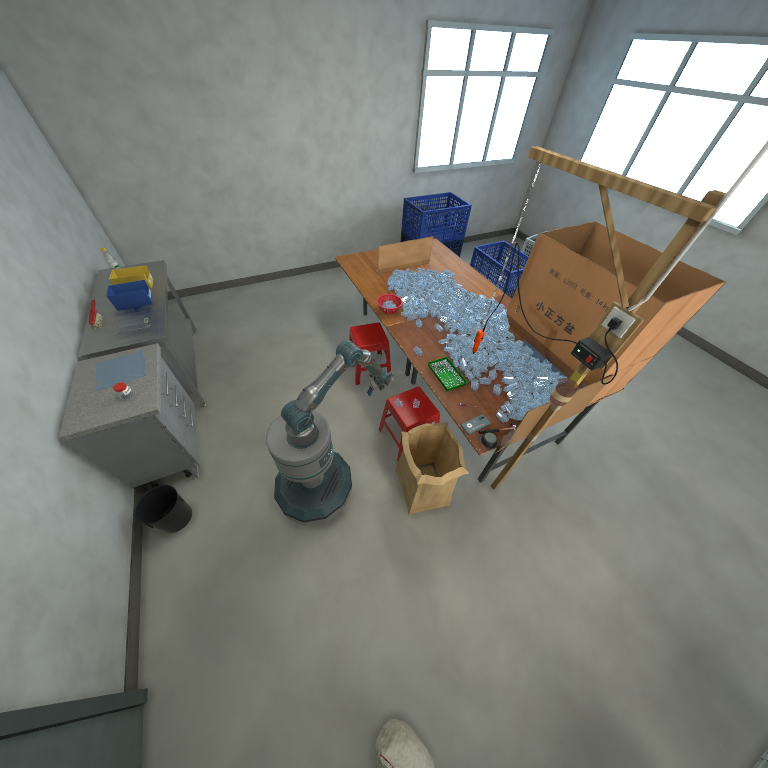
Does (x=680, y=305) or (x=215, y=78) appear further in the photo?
(x=215, y=78)

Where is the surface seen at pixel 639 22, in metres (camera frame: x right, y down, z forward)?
(2.630, -3.721, 3.158)

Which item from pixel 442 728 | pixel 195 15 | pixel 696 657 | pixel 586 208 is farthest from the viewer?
pixel 586 208

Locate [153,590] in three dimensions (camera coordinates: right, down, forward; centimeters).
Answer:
(-137.0, 122.7, 182.3)

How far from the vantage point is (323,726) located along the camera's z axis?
149.4 cm

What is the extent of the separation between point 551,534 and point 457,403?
117.5 centimetres

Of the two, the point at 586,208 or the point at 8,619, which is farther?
the point at 586,208

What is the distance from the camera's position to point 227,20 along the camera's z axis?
8.078 feet

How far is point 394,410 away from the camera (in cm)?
220.9

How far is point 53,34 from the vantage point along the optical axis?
2179 mm

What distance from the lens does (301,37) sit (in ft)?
8.849

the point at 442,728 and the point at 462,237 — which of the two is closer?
the point at 442,728

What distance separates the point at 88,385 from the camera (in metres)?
1.804

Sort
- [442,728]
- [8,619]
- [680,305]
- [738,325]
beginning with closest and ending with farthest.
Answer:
[8,619]
[680,305]
[442,728]
[738,325]

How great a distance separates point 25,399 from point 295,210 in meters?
3.113

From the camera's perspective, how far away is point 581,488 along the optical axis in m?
2.342

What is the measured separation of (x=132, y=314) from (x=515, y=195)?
17.390 ft

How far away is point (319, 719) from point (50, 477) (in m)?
1.753

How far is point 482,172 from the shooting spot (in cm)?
432.4

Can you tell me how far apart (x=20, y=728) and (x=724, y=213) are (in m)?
5.657

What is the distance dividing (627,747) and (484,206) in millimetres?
5559

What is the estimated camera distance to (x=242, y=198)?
3332 millimetres

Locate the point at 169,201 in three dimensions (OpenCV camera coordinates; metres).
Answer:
(-2.159, -1.837, 3.087)
